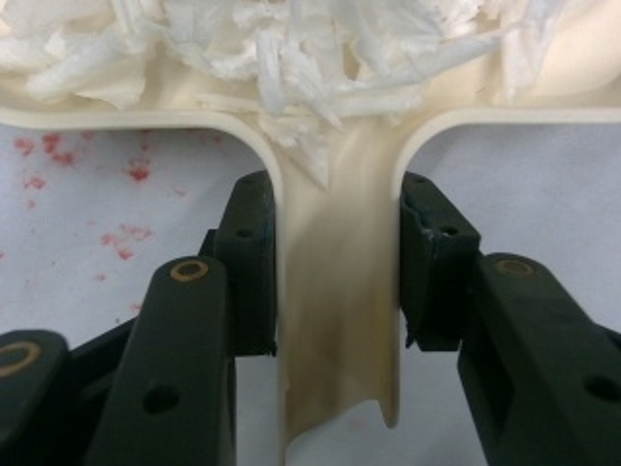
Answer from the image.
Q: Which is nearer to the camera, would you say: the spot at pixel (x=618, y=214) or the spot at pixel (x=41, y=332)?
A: the spot at pixel (x=41, y=332)
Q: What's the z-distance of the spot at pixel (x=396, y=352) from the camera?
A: 9.4 cm
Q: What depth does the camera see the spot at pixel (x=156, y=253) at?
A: 10.8 cm
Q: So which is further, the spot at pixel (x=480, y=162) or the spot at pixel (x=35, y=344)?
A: the spot at pixel (x=480, y=162)
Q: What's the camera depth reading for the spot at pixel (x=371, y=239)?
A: 9.3 cm
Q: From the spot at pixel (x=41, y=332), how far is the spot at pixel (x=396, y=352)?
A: 6.8 cm
